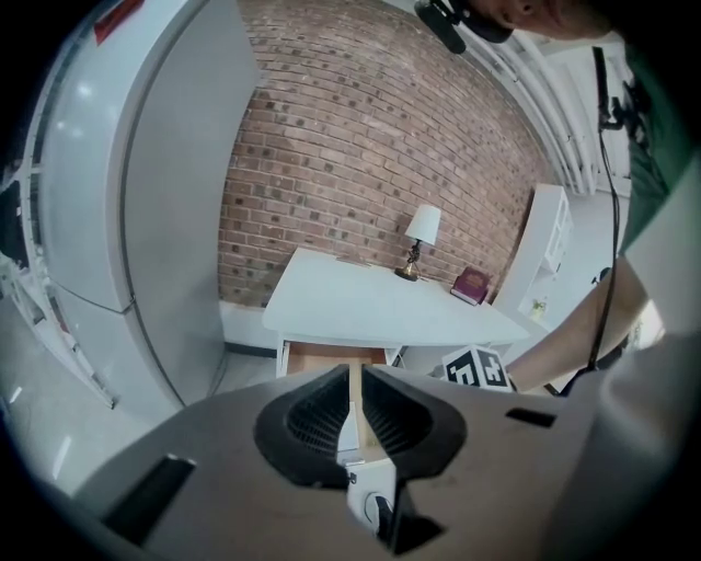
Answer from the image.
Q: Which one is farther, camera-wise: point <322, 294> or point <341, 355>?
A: point <341, 355>
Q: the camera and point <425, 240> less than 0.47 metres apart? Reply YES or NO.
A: NO.
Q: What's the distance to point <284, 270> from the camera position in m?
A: 0.823
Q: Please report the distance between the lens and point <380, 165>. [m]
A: 0.715
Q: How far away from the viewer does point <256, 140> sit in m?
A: 0.546
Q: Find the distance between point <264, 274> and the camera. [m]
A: 0.808
